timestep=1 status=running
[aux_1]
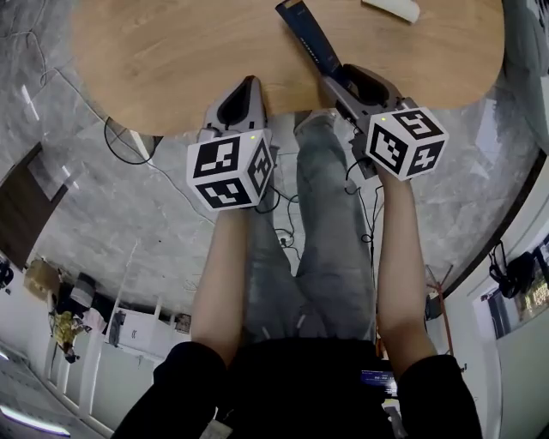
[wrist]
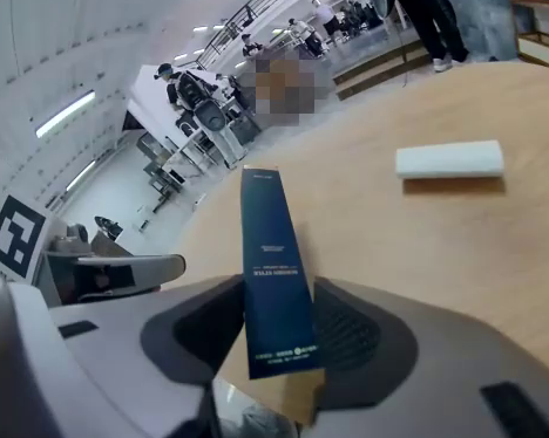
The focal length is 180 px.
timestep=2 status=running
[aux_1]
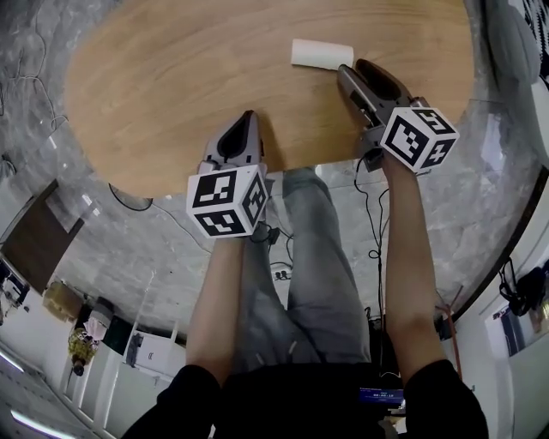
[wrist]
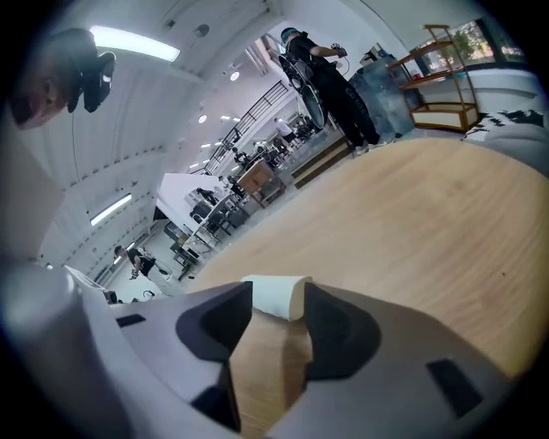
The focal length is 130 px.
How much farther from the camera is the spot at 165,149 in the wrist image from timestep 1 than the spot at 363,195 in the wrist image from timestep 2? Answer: 158.8 inches.
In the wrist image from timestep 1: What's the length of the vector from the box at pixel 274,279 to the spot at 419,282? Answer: 4.4 inches.
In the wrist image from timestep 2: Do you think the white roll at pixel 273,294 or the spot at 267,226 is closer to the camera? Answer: The white roll at pixel 273,294.
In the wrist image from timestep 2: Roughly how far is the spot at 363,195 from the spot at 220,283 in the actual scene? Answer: 14.5 inches.
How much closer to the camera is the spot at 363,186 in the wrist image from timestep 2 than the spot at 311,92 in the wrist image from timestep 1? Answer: 71.1 inches.
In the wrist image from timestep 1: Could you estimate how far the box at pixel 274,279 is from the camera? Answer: 4.3 inches.
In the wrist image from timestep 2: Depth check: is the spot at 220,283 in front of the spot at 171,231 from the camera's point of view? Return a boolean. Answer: True
